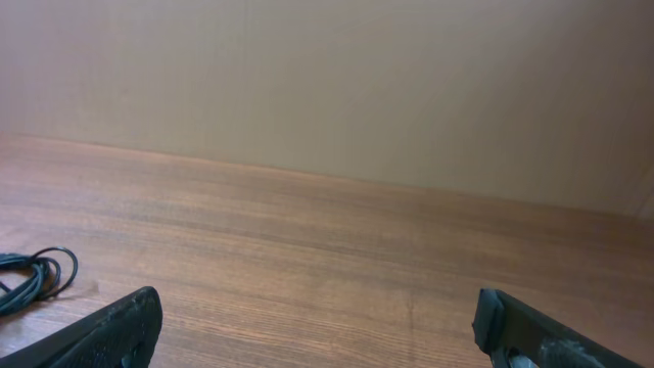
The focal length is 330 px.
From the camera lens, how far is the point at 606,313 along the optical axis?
36.7 cm

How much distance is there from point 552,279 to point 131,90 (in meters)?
0.74

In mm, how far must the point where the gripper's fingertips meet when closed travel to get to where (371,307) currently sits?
271

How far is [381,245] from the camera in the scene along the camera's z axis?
0.45 m

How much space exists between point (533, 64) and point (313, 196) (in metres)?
0.41

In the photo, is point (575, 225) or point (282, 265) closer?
point (282, 265)

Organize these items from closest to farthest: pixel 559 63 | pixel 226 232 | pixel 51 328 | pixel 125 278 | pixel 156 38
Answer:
pixel 51 328, pixel 125 278, pixel 226 232, pixel 559 63, pixel 156 38

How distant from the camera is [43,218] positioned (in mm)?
431

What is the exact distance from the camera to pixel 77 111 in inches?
25.54

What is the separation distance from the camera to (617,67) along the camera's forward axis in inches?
19.98

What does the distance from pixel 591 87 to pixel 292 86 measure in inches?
19.07

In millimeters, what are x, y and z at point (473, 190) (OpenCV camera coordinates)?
(282, 14, 621)

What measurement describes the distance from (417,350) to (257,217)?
0.28m

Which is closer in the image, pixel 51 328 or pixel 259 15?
pixel 51 328

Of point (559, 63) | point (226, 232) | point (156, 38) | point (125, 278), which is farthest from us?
point (156, 38)

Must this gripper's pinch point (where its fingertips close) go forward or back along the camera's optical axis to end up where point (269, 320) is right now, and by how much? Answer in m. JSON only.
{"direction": "forward", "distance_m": 0.221}

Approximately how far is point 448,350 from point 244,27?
1.763 ft

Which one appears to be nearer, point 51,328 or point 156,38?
point 51,328

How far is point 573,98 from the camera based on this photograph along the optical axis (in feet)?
1.75

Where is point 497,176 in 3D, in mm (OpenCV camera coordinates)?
(318, -12, 604)

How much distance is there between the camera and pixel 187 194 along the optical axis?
522 millimetres

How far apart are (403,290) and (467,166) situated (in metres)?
0.33

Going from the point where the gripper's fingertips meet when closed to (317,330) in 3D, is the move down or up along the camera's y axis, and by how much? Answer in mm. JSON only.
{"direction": "down", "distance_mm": 104}

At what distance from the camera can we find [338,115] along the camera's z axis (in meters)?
0.59

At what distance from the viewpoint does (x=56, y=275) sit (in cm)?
34.2

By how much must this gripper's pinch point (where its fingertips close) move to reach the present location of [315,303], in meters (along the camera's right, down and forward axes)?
(-0.009, 0.089, 0.247)

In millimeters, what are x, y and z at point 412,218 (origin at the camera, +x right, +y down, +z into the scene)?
(139, 55, 520)
